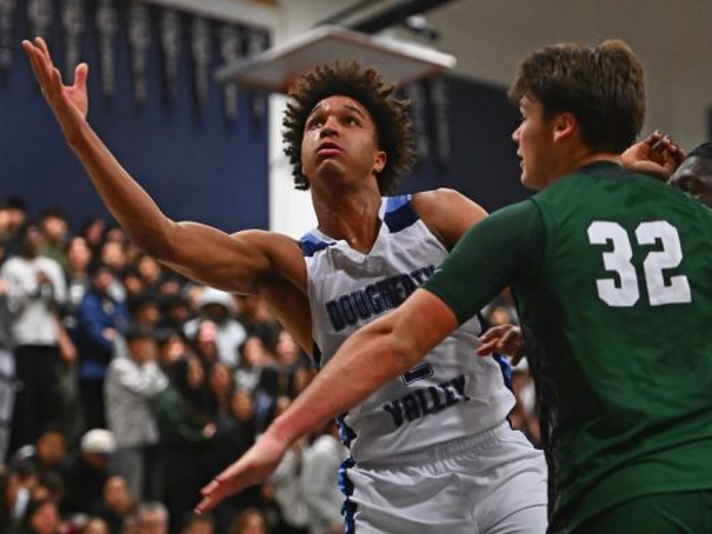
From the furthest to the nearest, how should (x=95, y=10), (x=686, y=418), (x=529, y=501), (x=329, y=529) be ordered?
(x=95, y=10), (x=329, y=529), (x=529, y=501), (x=686, y=418)

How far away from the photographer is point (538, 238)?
432 centimetres

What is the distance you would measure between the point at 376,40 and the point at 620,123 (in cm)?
1754

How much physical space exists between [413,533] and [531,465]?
0.44 m

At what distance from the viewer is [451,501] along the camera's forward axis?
5.96 m

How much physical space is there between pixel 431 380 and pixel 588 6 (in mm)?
25035

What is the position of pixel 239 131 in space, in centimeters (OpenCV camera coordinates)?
(-142, -165, 2487)

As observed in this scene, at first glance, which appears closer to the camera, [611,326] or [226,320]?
[611,326]

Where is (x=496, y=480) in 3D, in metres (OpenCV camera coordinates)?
(0.41, 0.63, 6.00)

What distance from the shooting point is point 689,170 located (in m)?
5.40

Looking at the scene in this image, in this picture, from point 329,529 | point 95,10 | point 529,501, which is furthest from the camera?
point 95,10

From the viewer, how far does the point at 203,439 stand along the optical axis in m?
17.2

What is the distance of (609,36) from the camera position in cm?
2964

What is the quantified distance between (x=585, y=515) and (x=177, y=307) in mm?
14544

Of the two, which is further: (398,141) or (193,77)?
(193,77)

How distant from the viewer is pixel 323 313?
6132 mm

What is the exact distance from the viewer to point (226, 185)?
24.6 meters

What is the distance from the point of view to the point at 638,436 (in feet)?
14.0

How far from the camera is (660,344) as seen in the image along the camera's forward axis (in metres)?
4.30

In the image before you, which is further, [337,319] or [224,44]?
[224,44]

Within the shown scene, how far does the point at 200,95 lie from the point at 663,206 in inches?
797

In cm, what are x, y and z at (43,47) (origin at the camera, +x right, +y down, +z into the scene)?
(-91, -64, 594)

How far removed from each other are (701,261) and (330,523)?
516 inches
